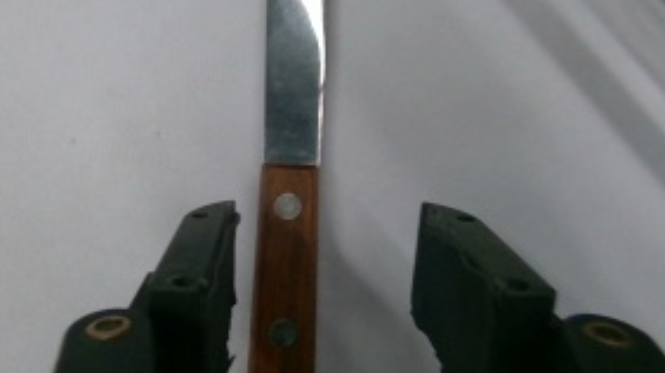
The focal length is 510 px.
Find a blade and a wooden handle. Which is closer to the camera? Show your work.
Blade: at (295, 112), depth ~ 12.0 cm
Wooden handle: at (284, 308), depth ~ 9.6 cm
Compare the depths: 9.6 < 12.0
Closer: wooden handle
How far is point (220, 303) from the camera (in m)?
0.077
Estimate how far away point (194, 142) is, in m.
0.122
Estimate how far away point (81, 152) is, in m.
0.122
